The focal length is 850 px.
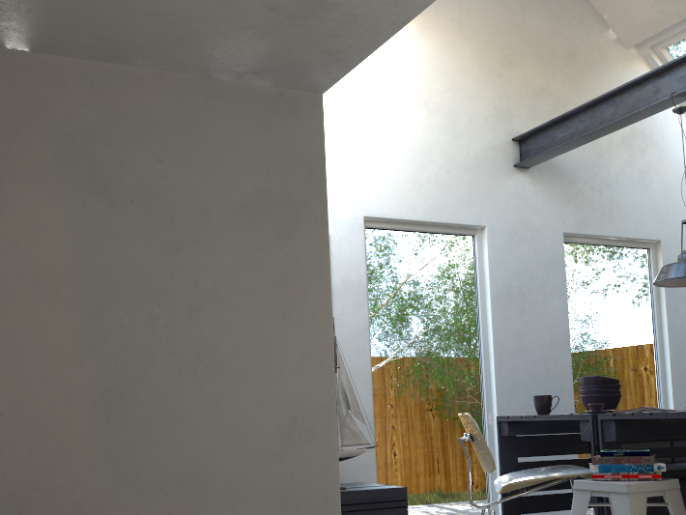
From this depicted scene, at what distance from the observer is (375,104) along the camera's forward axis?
5.85 metres

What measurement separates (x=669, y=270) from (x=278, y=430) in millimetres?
2717

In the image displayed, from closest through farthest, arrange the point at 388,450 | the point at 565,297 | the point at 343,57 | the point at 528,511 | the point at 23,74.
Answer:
the point at 23,74, the point at 343,57, the point at 528,511, the point at 388,450, the point at 565,297

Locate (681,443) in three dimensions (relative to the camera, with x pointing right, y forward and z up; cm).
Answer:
(219, 555, -121)

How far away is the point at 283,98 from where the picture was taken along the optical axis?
11.4 feet

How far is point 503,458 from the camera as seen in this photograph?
16.0 ft

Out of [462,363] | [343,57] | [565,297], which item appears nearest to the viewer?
[343,57]

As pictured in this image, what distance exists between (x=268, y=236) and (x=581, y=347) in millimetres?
3783

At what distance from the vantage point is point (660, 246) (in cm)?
686

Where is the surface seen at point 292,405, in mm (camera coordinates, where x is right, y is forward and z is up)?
(-201, 3223, -570)

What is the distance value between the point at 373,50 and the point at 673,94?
2.61m

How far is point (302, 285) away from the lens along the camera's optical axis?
11.0ft

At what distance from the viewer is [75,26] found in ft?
9.37

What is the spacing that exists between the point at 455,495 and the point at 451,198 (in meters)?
2.04

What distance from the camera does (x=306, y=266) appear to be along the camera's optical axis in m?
3.37

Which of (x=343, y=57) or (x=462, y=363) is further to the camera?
(x=462, y=363)

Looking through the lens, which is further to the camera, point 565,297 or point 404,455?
point 565,297

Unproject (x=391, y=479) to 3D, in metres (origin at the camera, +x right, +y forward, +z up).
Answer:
(0.31, 5.48, -1.46)

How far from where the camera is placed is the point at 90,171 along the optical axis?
3.04m

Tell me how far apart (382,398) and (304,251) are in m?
2.42

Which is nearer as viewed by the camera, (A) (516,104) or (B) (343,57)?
(B) (343,57)

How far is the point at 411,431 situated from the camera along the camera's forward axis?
5.61m

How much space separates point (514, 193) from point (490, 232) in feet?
1.24
